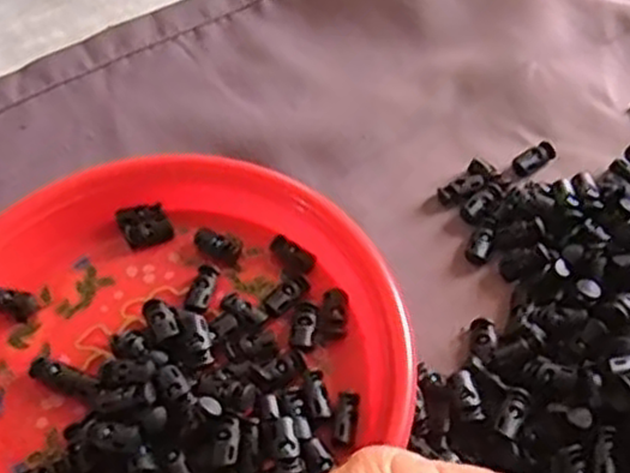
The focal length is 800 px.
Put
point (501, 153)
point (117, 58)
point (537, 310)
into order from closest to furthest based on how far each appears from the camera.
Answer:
point (537, 310), point (501, 153), point (117, 58)

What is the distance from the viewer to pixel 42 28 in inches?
22.94

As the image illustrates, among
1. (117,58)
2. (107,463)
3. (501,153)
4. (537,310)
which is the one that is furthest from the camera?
(117,58)

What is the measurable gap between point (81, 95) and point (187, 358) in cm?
22.2

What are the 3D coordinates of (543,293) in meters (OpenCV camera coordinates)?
(0.124, 0.031, 0.431)

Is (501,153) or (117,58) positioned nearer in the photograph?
(501,153)

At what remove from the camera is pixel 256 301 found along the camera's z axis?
17.34 inches

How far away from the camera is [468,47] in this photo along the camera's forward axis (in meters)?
0.530

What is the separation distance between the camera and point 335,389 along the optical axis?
0.410m

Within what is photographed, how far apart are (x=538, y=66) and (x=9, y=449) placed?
1.287ft

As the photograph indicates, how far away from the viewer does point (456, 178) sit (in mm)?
487

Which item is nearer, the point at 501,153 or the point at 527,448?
the point at 527,448

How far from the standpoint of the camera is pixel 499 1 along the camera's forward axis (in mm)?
546

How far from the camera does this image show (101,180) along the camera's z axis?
46.5 cm

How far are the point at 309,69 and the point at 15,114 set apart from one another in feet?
0.646

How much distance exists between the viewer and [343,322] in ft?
1.418

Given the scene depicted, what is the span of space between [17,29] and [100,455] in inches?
13.33

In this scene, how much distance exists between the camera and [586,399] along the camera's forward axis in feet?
1.256

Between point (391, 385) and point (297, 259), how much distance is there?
0.096m

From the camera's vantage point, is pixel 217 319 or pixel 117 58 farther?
pixel 117 58

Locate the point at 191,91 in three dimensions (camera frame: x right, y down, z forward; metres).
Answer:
(-0.084, -0.098, 0.538)

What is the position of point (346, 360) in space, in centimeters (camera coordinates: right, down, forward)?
(1.6, 6.5, 42.1)
